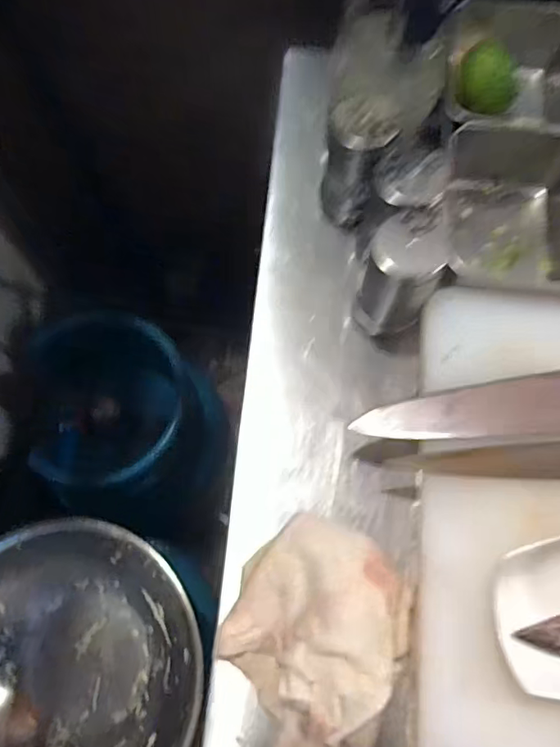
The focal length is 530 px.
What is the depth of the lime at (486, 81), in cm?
44.8
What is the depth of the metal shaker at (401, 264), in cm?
38.2
